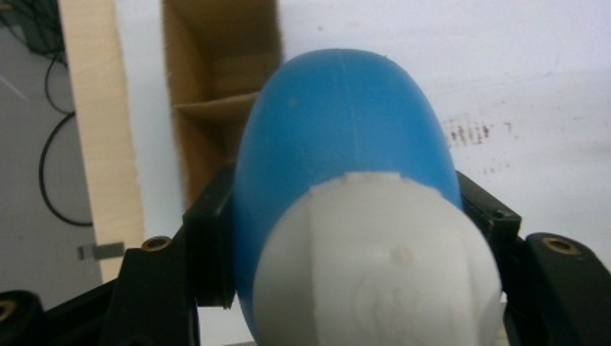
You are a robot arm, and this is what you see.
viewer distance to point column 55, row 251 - 44.4in
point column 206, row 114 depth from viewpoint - 12.0in
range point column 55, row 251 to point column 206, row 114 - 47.5in
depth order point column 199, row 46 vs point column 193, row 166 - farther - Point column 199, row 46
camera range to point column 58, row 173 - 44.0in
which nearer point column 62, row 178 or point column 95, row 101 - Point column 95, row 101
